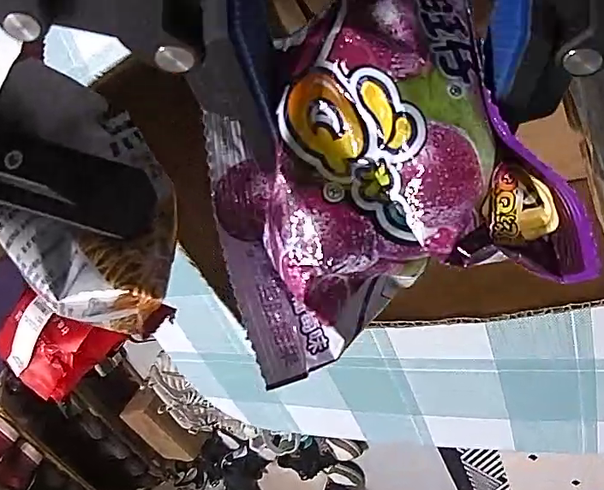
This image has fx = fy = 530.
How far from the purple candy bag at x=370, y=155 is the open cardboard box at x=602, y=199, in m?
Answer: 0.133 m
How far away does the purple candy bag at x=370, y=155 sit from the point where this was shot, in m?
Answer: 0.100 m
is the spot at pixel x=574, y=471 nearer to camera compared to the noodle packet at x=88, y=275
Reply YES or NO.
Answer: NO
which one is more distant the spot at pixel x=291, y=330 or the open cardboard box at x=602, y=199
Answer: the open cardboard box at x=602, y=199
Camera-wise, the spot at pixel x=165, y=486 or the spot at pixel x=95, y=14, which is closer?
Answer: the spot at pixel x=95, y=14
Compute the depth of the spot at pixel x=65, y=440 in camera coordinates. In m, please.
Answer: 1.940 m
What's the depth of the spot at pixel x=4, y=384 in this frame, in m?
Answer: 1.715 m
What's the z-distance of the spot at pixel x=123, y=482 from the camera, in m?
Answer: 2.154 m
